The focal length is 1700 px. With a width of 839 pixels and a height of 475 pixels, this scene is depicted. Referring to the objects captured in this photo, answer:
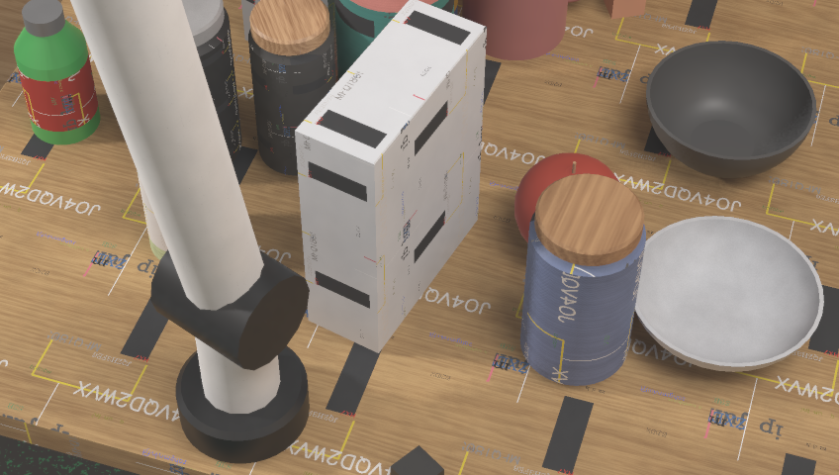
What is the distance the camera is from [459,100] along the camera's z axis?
114.4cm

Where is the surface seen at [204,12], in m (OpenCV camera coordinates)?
(-0.153, -0.161, 1.212)

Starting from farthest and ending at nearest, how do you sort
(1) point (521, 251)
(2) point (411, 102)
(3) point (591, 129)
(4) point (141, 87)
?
(3) point (591, 129) > (1) point (521, 251) > (2) point (411, 102) > (4) point (141, 87)

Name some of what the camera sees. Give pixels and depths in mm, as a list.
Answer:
- bowl (727, 293): 1232 mm
- box (391, 172): 1083 mm

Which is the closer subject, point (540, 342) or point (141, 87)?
point (141, 87)

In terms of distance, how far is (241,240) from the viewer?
3.267 feet

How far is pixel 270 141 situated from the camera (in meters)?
1.284

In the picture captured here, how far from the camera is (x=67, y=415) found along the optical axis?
1165 millimetres

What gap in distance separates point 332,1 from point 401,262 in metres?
0.259

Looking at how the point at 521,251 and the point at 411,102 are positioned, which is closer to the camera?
the point at 411,102

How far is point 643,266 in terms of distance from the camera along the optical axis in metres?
1.221

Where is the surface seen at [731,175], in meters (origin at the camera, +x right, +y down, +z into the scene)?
(0.235, -0.046, 1.277)

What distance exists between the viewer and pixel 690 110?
134.8 centimetres

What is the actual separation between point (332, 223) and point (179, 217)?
18.4 cm

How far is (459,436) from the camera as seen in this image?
1.154 metres

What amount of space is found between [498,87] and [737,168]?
0.218 metres

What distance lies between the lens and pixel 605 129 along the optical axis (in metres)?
1.346

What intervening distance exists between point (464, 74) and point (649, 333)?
0.734 feet
